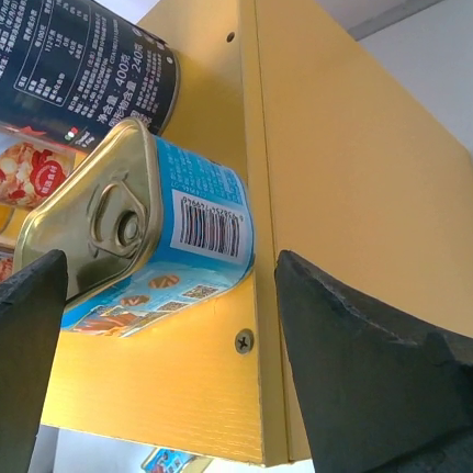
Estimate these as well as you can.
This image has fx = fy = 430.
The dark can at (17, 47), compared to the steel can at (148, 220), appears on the left side in the image.
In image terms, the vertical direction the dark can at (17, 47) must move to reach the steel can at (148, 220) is down.
